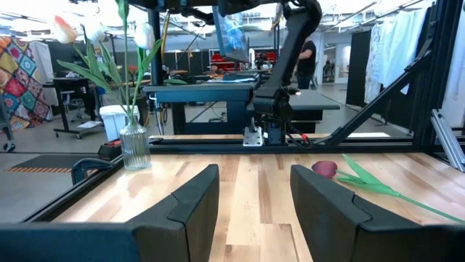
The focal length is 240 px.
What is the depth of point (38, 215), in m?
0.347
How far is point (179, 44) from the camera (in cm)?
531.3
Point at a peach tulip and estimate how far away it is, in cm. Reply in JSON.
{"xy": [65, 33], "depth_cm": 41.2}
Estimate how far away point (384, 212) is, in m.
0.064
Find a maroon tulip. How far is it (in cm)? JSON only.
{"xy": [323, 167], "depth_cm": 46.1}
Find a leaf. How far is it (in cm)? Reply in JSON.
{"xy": [364, 174], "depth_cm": 41.6}
